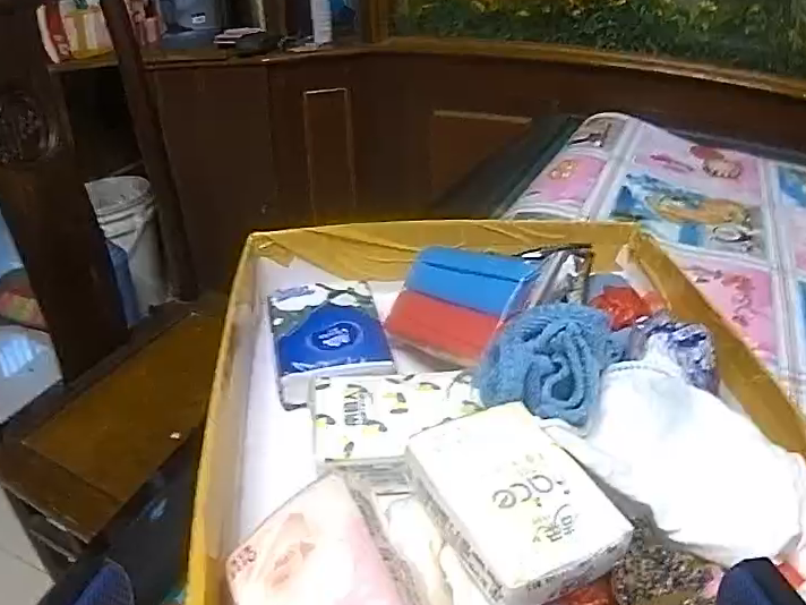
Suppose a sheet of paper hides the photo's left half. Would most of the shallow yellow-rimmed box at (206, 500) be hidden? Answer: yes
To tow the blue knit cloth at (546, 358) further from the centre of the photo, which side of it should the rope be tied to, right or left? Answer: right
